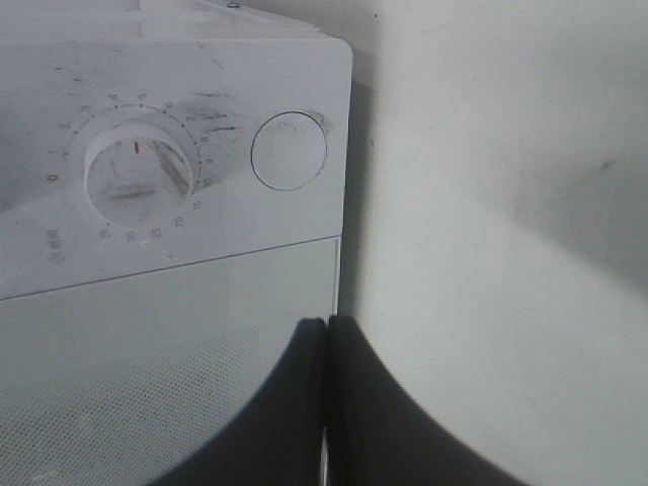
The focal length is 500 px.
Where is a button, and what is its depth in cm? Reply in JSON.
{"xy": [290, 150], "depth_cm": 22.1}
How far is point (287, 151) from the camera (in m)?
0.22
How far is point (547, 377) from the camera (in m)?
0.17
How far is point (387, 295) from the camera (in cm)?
25.5
